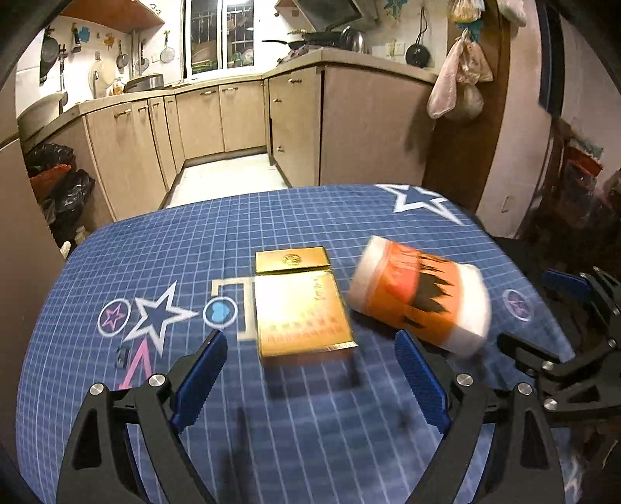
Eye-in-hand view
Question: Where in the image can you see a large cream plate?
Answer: no large cream plate visible

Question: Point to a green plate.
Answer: no green plate visible

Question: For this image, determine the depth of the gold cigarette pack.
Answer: 145 millimetres

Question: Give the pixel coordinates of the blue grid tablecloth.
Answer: (193, 248)

